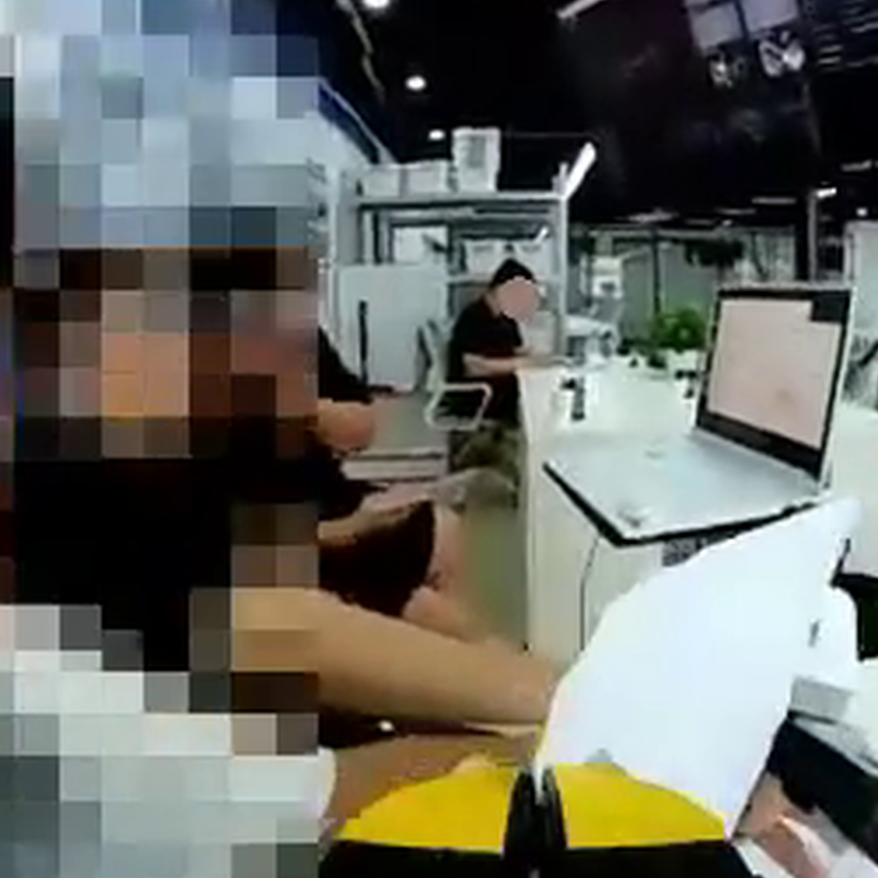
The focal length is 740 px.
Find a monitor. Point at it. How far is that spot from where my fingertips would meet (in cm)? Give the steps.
Where the fingertips would meet: pixel (593, 735), depth: about 12.8 cm
Monitor: pixel (781, 337), depth: about 89.8 cm
Ahead = object depth - fingertip depth = 89.8 - 12.8 = 77.0 cm
Right of the fingertips: about 30.8 cm
Down from the fingertips: about -18.0 cm
Distance = sqrt(ahead^2 + right^2 + down^2) = sqrt(77.0^2 + 30.8^2 + (-18.0)^2) = 84.9 cm
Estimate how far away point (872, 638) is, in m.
1.94
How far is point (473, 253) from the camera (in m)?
4.60
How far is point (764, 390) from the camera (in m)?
0.93
